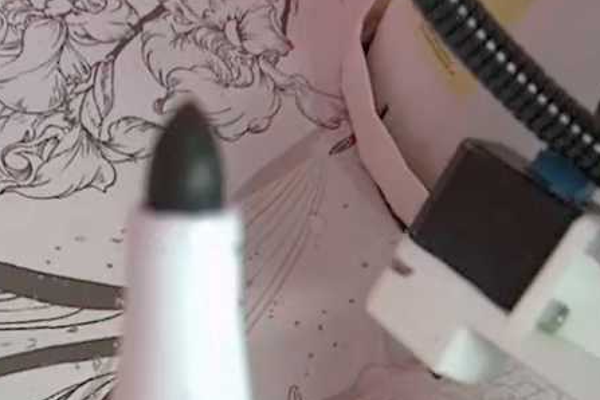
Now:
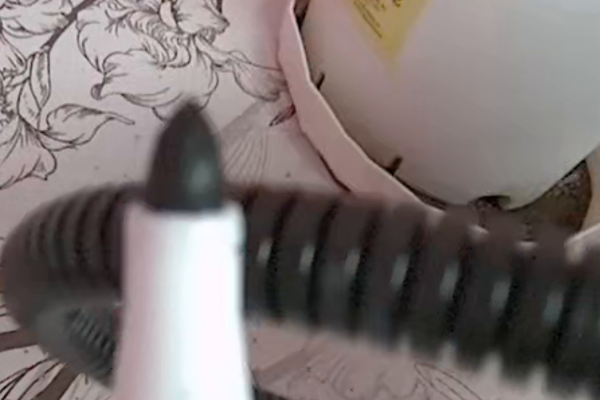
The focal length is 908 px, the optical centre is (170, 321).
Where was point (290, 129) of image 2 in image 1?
[349, 159]
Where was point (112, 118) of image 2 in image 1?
hidden
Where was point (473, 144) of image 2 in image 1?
hidden
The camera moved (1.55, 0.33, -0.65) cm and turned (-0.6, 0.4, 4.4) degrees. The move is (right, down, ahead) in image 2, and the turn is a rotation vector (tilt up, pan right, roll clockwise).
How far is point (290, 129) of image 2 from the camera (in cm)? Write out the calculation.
Match in image 1: (349, 159)
Lens distortion: small, but non-square pixels can throw off triangulation
Estimated depth ≈ 36.9 cm
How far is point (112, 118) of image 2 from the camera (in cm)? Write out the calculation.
Match in image 1: hidden, so can't triangulate
Estimated depth ≈ 33.8 cm
